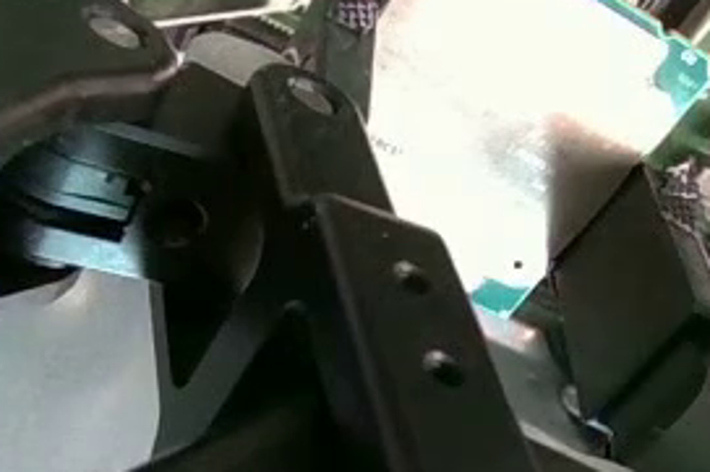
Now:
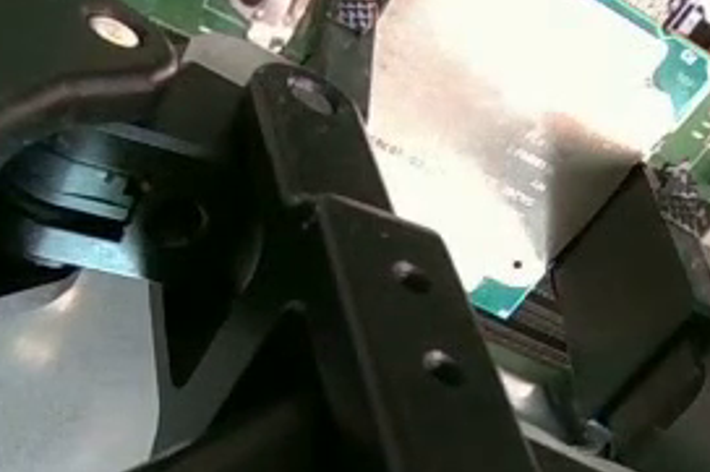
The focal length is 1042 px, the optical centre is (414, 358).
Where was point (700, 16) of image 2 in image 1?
out of view
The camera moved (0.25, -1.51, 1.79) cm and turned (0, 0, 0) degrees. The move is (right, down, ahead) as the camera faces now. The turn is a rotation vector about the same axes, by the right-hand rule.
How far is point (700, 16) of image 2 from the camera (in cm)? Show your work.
Match in image 1: out of view, so can't triangulate
Depth ≈ 20.0 cm
